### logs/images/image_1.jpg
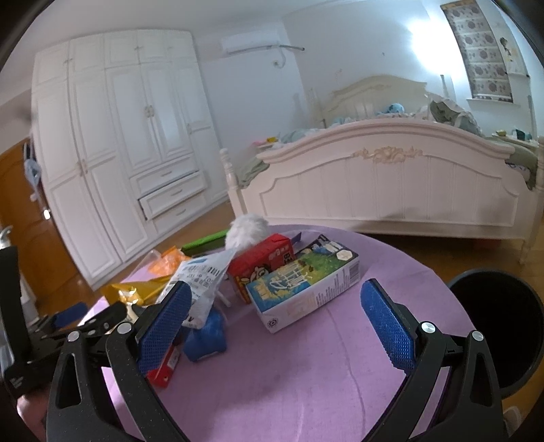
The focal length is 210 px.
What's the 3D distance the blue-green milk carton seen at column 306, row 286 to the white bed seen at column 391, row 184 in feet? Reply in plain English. I'd say 2.9 feet.
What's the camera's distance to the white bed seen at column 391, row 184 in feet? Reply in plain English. That's 2.8 feet.
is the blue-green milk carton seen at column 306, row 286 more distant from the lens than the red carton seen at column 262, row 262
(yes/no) No.
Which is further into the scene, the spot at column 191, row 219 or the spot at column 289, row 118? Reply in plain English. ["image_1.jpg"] It's the spot at column 289, row 118.
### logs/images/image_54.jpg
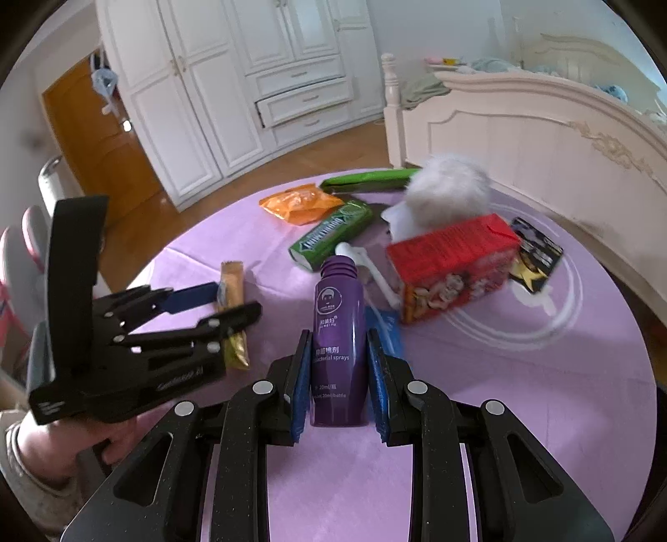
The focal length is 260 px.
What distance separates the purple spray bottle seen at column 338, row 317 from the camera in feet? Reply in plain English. 0.4 feet.
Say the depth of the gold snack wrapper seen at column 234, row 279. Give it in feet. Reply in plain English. The depth is 0.7 feet.
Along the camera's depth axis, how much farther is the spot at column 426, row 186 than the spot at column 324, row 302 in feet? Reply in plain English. That's about 0.2 feet.
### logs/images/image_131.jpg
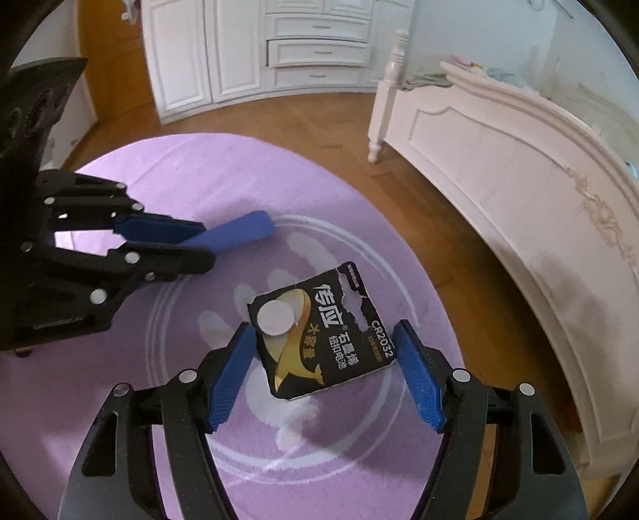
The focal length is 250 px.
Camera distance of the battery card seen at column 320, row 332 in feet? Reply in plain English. It's 0.4 feet away.
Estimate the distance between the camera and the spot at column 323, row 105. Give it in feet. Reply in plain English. Maybe 5.2 feet.
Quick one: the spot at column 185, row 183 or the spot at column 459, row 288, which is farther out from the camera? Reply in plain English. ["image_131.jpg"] The spot at column 459, row 288 is more distant.
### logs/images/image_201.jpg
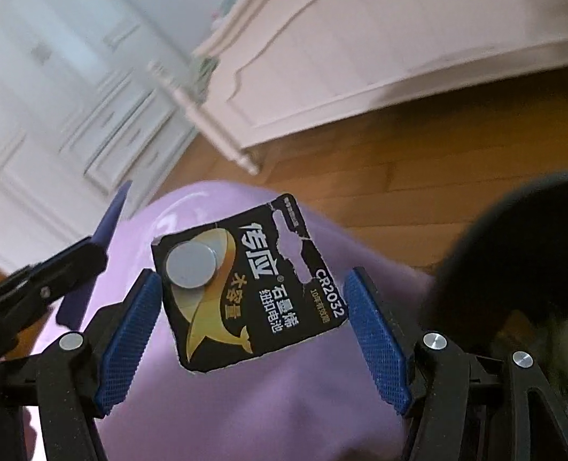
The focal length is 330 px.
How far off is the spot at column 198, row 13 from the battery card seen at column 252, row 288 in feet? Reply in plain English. About 9.7 feet.
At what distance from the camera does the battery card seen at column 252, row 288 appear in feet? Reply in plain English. Depth: 0.4 feet.
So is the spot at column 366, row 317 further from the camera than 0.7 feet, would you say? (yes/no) No.
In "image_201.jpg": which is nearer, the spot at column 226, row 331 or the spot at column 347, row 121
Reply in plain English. The spot at column 226, row 331 sits closer.
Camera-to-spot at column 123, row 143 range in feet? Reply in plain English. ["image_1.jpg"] That's 5.1 feet.
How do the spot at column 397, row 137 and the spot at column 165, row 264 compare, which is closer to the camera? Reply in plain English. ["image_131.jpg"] The spot at column 165, row 264 sits closer.
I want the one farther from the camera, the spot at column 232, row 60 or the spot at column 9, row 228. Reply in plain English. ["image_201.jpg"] Looks like the spot at column 9, row 228.
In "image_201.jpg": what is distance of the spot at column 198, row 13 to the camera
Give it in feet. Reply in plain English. Estimated at 7.5 feet.
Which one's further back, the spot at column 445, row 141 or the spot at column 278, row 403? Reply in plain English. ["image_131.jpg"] That's the spot at column 445, row 141.
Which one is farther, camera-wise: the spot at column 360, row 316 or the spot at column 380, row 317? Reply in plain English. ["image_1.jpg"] the spot at column 360, row 316
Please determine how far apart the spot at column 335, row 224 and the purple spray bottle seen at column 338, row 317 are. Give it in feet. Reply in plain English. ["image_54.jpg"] roughly 0.4 feet
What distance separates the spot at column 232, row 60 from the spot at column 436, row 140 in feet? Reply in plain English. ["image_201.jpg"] It's about 2.4 feet.
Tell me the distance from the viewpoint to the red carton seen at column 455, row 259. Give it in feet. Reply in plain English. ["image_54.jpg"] 0.4 feet or so.
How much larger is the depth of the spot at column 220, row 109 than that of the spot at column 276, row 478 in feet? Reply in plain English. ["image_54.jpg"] The spot at column 220, row 109 is 4.2 feet farther back.
